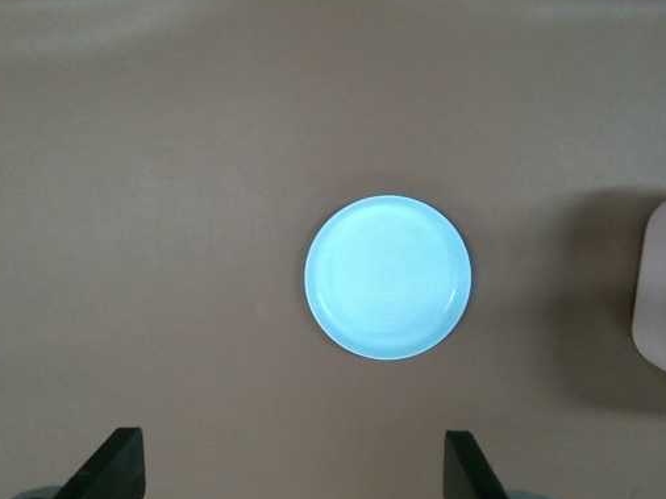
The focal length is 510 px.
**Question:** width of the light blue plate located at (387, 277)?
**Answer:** 19 cm

